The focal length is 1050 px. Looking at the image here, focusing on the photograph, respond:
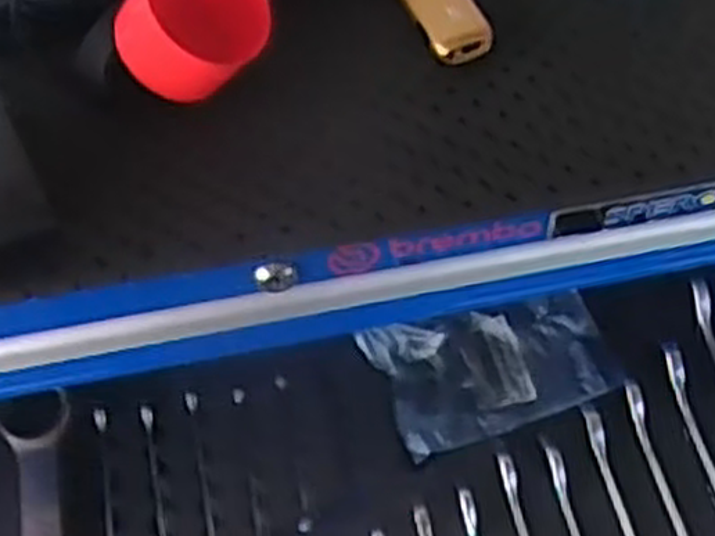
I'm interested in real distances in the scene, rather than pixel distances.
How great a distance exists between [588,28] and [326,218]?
0.202 m

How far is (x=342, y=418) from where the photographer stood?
0.628 meters

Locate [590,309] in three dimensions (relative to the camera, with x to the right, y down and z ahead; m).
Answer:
(0.145, 0.026, 0.644)

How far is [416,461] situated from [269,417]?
0.095 metres

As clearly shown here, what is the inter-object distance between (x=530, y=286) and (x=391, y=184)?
0.171 meters

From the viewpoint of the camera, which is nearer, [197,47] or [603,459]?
[197,47]

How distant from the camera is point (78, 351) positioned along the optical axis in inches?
21.36

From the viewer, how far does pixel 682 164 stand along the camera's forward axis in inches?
20.89

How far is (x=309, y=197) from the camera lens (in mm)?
524

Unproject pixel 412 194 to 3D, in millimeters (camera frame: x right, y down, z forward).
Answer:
(27, -37, 527)

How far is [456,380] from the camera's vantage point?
630mm

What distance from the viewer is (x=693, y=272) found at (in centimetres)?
64.6

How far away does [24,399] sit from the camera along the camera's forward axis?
63.2cm

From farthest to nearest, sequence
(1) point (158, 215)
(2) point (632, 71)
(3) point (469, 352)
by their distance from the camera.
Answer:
(3) point (469, 352), (2) point (632, 71), (1) point (158, 215)

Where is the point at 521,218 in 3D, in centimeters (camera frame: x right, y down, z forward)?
(8.4, -2.5, 53.3)

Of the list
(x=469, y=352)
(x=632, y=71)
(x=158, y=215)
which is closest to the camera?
(x=158, y=215)

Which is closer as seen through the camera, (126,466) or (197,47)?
(197,47)

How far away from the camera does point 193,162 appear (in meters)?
0.541

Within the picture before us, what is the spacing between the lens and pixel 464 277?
0.573m

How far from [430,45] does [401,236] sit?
0.114 m

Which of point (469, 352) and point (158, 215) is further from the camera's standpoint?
point (469, 352)

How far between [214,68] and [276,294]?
0.389 ft

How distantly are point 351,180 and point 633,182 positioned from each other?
0.469 ft
